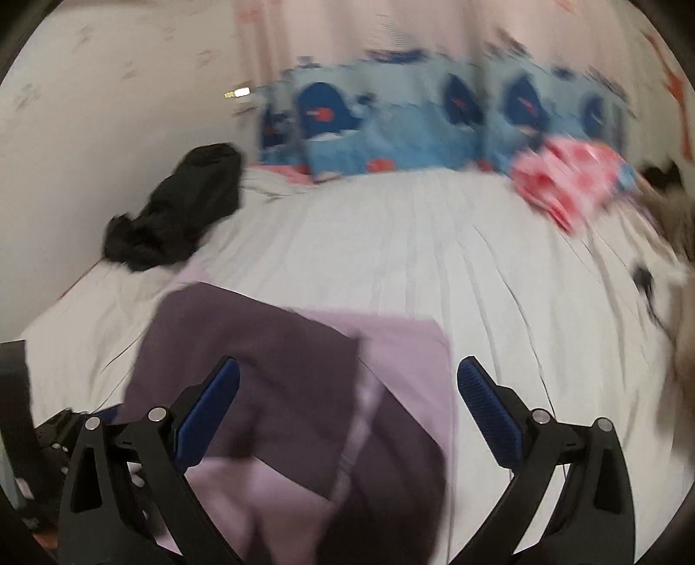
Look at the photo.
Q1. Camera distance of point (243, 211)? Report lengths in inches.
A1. 31.5

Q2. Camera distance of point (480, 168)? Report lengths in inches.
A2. 31.6

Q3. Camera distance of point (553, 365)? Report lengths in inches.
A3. 9.0

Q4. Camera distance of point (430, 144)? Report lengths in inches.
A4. 33.4

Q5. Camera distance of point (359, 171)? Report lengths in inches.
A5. 36.6

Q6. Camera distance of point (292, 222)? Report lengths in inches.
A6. 28.8

